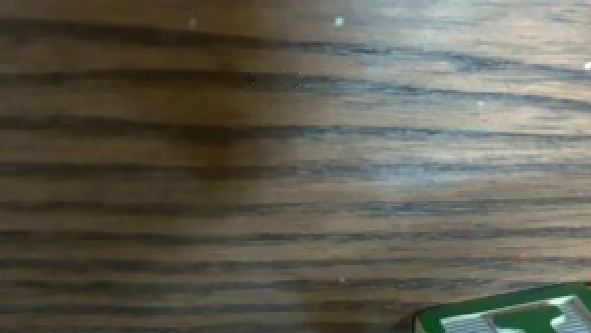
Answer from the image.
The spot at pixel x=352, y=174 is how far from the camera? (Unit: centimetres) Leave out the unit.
9.2
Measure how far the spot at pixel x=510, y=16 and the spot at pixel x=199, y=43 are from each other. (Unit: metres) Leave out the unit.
0.043
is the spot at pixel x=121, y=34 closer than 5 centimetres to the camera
no
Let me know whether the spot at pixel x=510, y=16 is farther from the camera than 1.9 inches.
yes
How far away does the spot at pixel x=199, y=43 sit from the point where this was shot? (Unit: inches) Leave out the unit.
3.3
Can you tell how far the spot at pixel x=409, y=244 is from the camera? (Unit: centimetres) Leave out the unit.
9.7
